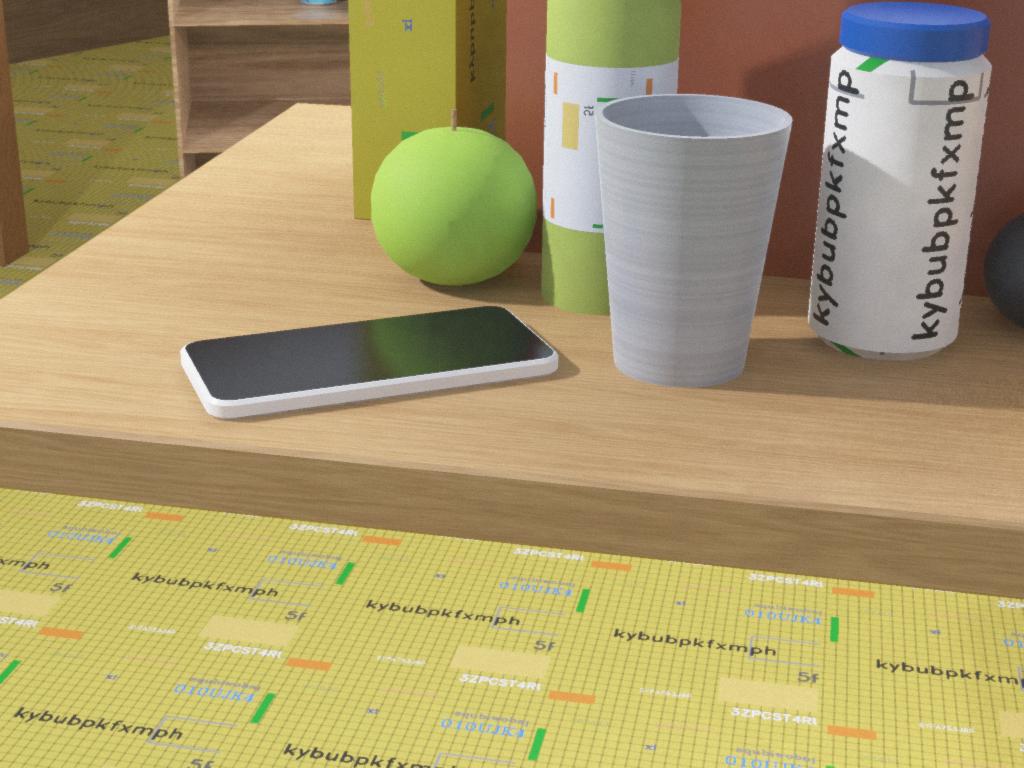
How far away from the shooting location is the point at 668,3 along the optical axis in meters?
0.692

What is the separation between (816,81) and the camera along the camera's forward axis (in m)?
0.750

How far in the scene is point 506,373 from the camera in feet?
2.154

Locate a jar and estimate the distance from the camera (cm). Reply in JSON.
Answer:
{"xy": [899, 178], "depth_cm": 65.1}

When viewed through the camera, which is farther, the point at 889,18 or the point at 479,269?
the point at 479,269

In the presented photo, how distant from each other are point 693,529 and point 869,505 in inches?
2.47

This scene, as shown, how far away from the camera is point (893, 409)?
2.094ft

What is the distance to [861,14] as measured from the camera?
0.651 metres

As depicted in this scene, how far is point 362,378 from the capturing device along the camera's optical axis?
0.640 m

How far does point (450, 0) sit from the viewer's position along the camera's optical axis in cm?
81.4

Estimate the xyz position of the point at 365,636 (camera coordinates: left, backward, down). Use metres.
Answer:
(0.159, -1.723, 0.275)

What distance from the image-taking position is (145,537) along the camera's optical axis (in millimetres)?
1925

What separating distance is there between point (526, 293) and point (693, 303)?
0.142 m

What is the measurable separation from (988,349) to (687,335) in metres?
0.151

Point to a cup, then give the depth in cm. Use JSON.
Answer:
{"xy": [687, 229], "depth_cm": 62.2}

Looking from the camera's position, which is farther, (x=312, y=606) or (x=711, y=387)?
(x=312, y=606)

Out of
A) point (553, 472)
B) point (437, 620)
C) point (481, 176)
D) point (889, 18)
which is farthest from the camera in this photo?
point (437, 620)

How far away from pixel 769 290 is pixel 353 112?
0.806 feet

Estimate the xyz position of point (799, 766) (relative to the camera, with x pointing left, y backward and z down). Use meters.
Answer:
(-0.275, -1.517, 0.366)
